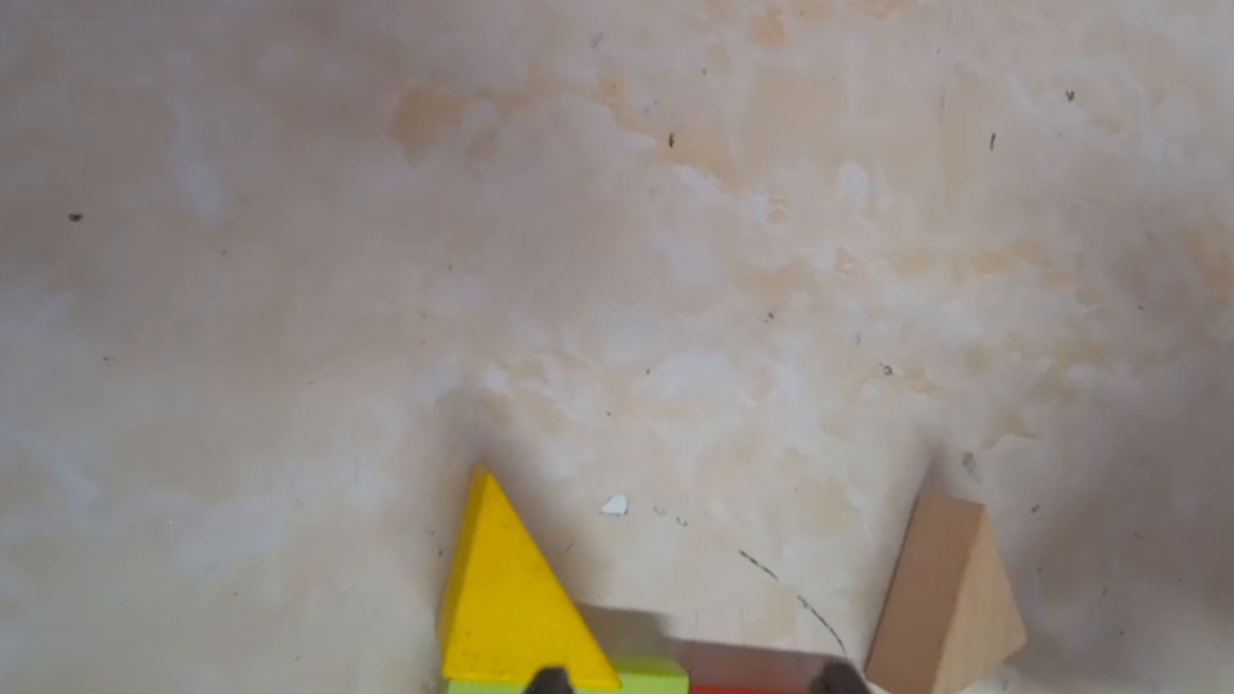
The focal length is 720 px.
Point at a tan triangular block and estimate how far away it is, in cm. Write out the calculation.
Position in the image: (949, 631)
Edges: (890, 589), (1023, 629)
Apparent size = √((1023 - 890)² + (629 - 589)²) = 139 px
Physical size ≈ 4.2 cm
Depth = focal length × physical size / apparent size = 720 × 4.2 / 139 = 21.8 cm
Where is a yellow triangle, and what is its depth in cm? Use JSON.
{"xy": [512, 625], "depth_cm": 15.7}
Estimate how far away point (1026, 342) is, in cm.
26.0
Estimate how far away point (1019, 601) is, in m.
0.246
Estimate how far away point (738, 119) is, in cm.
22.6
